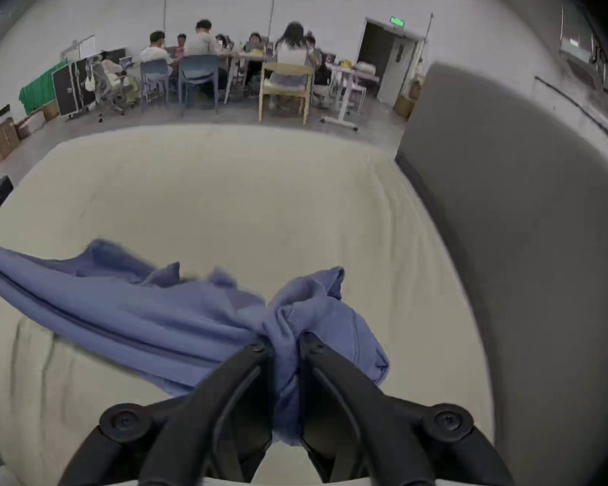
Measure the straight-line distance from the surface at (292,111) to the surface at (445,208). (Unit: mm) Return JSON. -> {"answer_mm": 2795}
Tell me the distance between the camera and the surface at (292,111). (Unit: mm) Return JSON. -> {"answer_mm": 2692}
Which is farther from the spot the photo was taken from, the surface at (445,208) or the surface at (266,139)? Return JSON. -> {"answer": "surface at (266,139)"}
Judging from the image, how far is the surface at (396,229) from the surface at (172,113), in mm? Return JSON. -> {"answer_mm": 3070}
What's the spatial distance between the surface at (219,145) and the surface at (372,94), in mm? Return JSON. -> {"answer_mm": 6655}
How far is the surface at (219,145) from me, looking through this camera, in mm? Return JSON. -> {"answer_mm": 706}
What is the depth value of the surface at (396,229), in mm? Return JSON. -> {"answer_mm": 565}
